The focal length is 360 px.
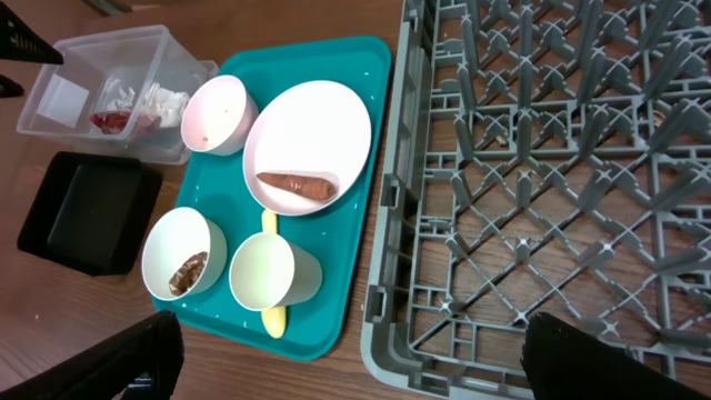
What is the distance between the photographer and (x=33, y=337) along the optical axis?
60.5 cm

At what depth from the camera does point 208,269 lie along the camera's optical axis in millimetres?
445

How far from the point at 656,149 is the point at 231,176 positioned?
48.8 centimetres

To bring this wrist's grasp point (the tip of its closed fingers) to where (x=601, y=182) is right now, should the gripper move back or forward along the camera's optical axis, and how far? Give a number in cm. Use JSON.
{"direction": "forward", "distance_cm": 16.5}

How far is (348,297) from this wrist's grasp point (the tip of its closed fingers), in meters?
0.303

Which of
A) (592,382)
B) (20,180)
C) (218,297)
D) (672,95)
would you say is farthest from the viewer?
(20,180)

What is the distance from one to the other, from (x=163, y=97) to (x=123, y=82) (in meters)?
0.266

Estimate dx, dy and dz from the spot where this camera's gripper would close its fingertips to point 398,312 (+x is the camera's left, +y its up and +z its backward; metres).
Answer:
(-0.045, -0.076, -0.255)

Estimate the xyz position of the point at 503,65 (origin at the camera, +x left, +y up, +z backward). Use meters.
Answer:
(-0.168, 0.147, -0.396)

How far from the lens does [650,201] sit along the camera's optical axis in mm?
297

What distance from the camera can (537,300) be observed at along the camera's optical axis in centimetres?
31.9

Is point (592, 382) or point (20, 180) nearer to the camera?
point (592, 382)

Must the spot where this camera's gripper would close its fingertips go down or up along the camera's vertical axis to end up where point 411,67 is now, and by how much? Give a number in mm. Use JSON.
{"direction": "up", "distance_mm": 164}

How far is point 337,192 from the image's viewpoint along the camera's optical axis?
43.2 centimetres

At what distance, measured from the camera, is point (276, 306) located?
0.352 metres

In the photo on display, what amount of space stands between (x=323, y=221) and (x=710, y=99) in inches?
15.11

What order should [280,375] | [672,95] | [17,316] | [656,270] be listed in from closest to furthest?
1. [656,270]
2. [672,95]
3. [280,375]
4. [17,316]

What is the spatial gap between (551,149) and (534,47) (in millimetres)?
122

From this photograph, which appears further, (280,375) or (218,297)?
(218,297)

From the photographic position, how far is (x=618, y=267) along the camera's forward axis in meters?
0.304

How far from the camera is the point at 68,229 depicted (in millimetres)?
654

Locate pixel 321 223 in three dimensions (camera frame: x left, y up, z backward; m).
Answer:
(0.037, -0.031, -0.440)

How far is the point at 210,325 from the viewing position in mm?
454

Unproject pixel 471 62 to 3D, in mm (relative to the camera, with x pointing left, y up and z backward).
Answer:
(-130, 147, -391)

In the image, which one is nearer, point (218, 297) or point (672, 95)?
point (672, 95)

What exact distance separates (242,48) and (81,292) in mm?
485

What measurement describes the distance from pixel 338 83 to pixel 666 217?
1.199 ft
